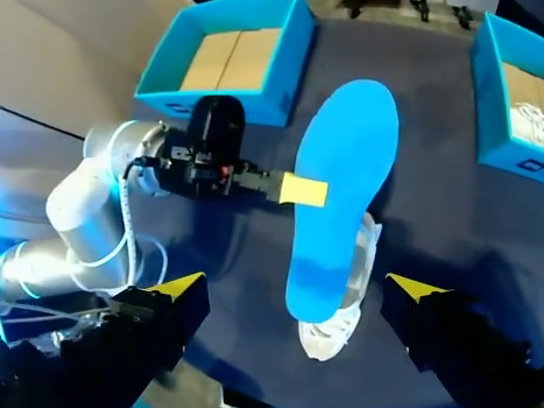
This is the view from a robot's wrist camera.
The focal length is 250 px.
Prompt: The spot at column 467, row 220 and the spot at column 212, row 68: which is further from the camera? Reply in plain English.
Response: From the camera's viewpoint, the farther of the spot at column 467, row 220 and the spot at column 212, row 68 is the spot at column 212, row 68.

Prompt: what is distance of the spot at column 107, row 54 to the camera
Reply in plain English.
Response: The estimated depth of the spot at column 107, row 54 from the camera is 123.8 cm.

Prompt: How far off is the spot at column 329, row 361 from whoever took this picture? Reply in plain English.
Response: The spot at column 329, row 361 is at a depth of 42.0 cm.

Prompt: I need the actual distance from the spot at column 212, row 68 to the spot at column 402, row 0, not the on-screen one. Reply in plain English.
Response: The 3D distance between the spot at column 212, row 68 and the spot at column 402, row 0 comes to 166.3 cm.

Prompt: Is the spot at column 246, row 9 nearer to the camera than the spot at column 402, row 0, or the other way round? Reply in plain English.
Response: When the spot at column 402, row 0 and the spot at column 246, row 9 are compared by distance to the camera, the closer is the spot at column 246, row 9.

